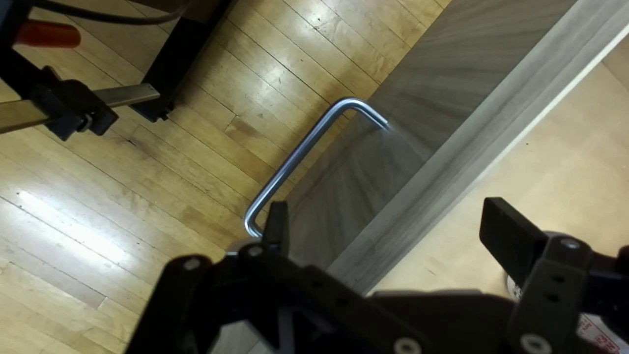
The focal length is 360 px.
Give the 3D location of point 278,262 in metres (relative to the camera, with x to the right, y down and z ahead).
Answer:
(-0.012, 0.026, 0.109)

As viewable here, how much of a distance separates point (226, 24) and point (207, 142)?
29.9 cm

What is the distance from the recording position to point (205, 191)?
99.5cm

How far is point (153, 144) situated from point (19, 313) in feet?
2.216

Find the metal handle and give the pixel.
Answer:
[295,159]

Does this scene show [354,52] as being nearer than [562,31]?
No

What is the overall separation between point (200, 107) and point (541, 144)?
0.830 meters

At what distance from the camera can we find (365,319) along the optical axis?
0.257ft

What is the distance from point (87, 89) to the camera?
27.1 centimetres

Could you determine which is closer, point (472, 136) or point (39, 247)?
point (472, 136)

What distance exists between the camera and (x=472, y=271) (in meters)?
0.277

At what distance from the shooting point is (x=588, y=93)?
0.240 metres

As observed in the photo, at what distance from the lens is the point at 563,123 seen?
0.245 metres

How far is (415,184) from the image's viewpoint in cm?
13.7

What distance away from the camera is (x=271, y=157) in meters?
0.977

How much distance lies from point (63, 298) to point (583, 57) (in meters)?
1.326

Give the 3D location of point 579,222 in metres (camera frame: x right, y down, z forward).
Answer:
(0.194, 0.034, 0.267)

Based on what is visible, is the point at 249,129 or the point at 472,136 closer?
the point at 472,136

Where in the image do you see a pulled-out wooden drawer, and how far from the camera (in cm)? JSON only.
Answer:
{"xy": [555, 162], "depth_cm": 25.3}
